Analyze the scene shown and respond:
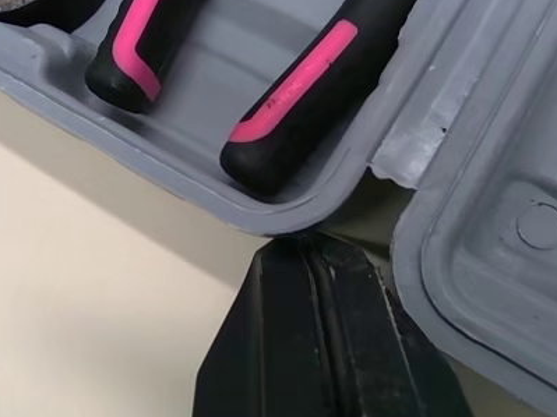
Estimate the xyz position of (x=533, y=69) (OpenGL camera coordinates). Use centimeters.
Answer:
(4.0, 2.2, -8.7)

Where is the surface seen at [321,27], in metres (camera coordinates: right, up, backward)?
(0.008, 0.034, -0.102)

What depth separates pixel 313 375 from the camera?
0.064 meters

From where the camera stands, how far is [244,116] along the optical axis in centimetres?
9.4

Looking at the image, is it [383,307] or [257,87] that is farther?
[257,87]

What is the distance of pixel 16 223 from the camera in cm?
11.3

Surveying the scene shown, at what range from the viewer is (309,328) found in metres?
0.072

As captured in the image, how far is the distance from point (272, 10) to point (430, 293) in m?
0.061

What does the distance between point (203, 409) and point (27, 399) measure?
0.060m

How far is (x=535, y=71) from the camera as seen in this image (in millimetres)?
86

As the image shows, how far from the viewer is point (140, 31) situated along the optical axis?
98mm

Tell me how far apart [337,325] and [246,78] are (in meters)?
0.052

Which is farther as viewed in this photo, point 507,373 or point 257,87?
point 257,87

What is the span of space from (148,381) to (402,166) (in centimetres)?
6.1

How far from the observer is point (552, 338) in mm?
78

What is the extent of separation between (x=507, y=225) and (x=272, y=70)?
49 mm

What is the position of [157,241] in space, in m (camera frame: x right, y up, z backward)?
(-0.024, -0.007, -0.108)

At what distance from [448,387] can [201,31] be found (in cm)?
7.8

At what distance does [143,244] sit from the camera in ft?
0.356

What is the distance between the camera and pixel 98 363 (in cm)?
10.4

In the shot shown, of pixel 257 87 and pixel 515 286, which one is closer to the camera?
pixel 515 286
